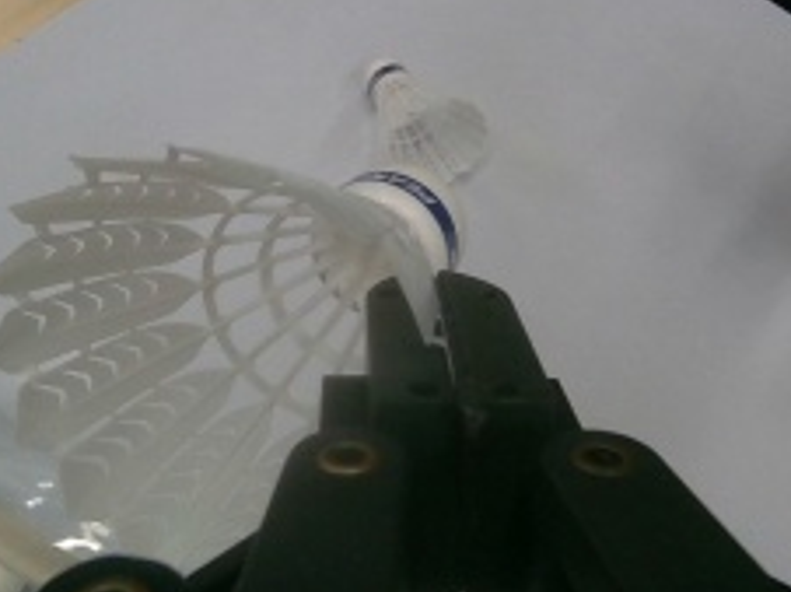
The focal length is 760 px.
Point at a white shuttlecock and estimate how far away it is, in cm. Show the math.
Pixel: (432, 124)
Opposite edges: (369, 96), (481, 161)
Size in pixels = sqrt((481 - 369)^2 + (161 - 96)^2) = 129 px
Physical size: about 7.3 cm
Depth = focal length * physical size / size in pixels = 760 * 7.3 / 129 = 43.0 cm
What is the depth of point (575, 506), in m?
0.065
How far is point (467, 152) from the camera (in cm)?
42.9
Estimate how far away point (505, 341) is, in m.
0.097
